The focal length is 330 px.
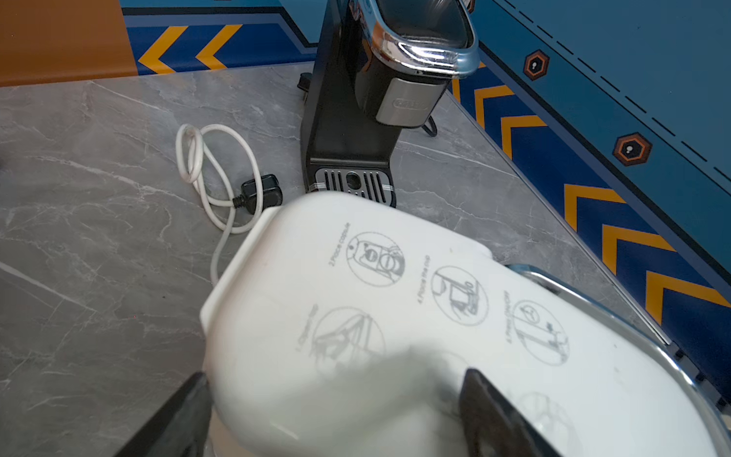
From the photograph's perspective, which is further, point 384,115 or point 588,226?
point 588,226

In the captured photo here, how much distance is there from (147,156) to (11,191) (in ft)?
0.432

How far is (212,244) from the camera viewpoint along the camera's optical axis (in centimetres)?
35.4

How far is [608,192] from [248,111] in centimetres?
58.0

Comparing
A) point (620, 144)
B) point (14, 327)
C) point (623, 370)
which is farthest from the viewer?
point (620, 144)

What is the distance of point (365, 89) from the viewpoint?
11.44 inches

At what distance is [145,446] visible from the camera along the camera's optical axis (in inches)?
2.56

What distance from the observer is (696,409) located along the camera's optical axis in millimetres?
131

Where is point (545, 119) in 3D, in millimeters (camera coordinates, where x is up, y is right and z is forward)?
(185, 318, 603)

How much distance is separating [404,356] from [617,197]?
59.4 centimetres

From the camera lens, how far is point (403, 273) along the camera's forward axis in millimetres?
120

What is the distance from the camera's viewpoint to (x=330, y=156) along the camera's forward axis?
1.417ft

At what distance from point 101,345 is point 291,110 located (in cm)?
37.0

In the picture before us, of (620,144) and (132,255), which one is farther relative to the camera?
(620,144)

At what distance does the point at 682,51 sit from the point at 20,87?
854 millimetres

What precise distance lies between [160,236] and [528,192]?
0.542 m

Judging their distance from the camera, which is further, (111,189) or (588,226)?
(588,226)

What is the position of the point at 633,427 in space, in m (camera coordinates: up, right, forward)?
(-0.056, 0.081, 0.112)

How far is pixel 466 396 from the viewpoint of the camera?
10.2cm

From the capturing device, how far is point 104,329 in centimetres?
28.3

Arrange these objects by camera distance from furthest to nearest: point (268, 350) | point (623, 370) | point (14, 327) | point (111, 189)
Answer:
1. point (111, 189)
2. point (14, 327)
3. point (623, 370)
4. point (268, 350)

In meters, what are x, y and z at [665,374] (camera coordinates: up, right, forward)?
(-0.047, 0.105, 0.130)

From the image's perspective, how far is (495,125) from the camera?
683 millimetres
